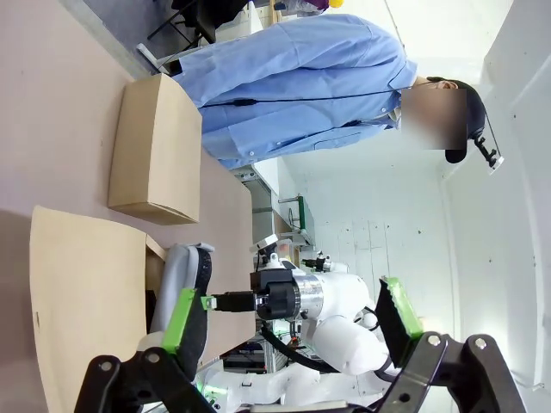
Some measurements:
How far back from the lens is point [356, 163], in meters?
The distance from the camera to point [356, 163] is 3.61 meters.
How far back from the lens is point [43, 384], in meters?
The distance from the camera to point [43, 384] is 0.21 meters.
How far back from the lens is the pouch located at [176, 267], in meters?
The distance from the camera to the pouch located at [176, 267] is 0.50 meters.
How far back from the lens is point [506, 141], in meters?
The distance from the camera to point [506, 141] is 2.08 meters.
